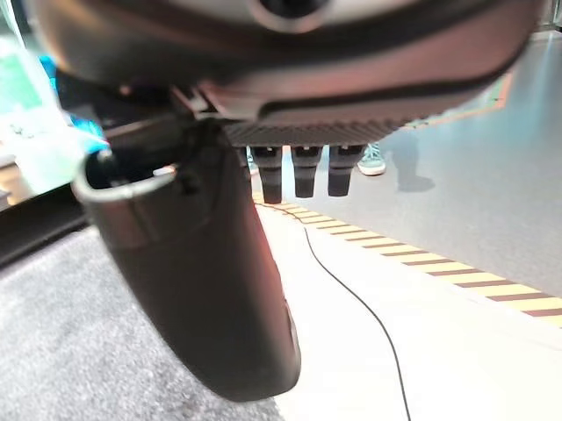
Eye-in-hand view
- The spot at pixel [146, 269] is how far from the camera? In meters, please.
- 0.047 meters
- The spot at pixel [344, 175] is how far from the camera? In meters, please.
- 0.155 meters
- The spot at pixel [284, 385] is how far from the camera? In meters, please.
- 0.077 meters
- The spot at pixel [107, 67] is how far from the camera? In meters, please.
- 0.043 meters
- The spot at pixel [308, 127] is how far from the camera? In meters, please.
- 0.063 meters
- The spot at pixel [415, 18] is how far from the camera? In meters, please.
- 0.039 meters
